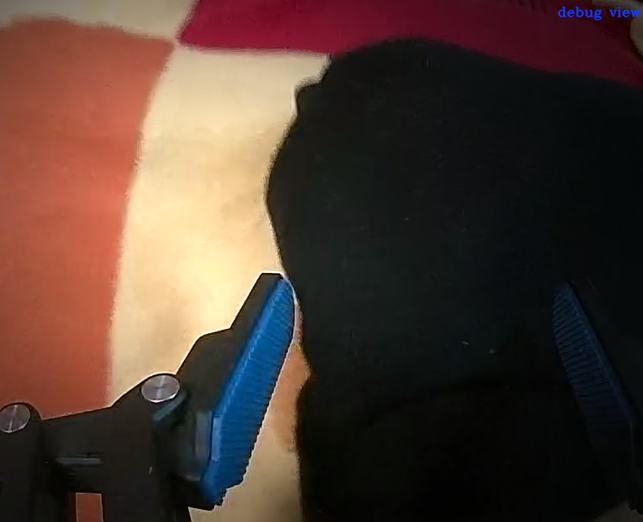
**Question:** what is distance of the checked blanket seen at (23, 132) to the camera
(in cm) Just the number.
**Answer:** 19.7

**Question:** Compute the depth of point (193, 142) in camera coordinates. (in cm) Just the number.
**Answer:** 21.0

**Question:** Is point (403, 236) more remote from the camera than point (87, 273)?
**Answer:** no

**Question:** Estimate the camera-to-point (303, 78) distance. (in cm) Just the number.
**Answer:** 24.1

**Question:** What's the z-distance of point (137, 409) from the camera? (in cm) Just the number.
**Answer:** 8.0

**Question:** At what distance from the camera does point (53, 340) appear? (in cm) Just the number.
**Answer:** 17.3

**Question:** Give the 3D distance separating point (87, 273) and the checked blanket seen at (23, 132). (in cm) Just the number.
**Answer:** 7.0

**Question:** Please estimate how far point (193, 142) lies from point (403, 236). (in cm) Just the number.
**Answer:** 11.4

